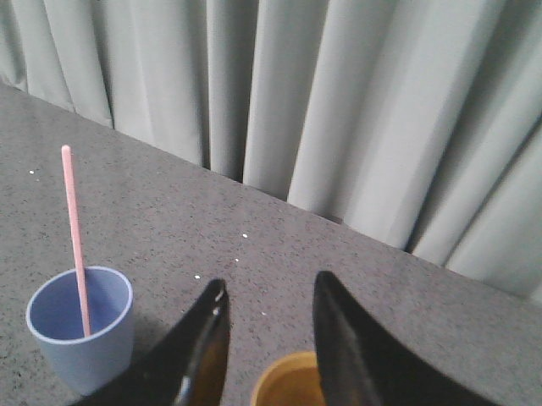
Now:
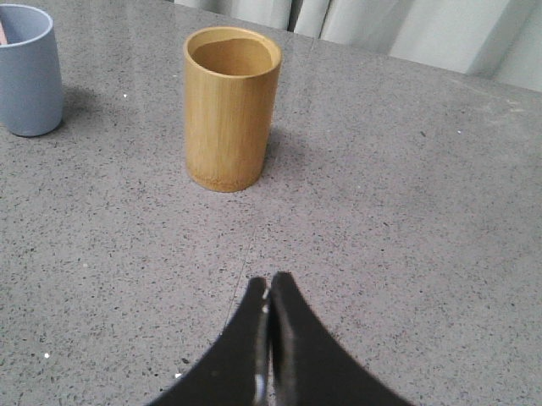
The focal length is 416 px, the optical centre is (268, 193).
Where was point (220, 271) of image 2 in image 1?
out of view
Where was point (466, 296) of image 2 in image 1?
out of view
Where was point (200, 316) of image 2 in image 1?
out of view
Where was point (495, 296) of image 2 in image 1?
out of view
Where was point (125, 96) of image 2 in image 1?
hidden
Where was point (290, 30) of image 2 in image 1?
[409, 251]
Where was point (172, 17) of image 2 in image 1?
[279, 224]
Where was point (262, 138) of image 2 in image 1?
out of view
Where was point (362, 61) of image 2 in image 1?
[496, 317]
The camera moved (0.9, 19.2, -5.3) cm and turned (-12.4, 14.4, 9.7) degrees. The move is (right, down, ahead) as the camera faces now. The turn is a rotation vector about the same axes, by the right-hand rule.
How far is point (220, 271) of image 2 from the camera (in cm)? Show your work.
Match in image 1: out of view, so can't triangulate
Estimated depth ≈ 34.4 cm
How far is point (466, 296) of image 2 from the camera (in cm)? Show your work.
Match in image 1: out of view, so can't triangulate
Estimated depth ≈ 36.2 cm
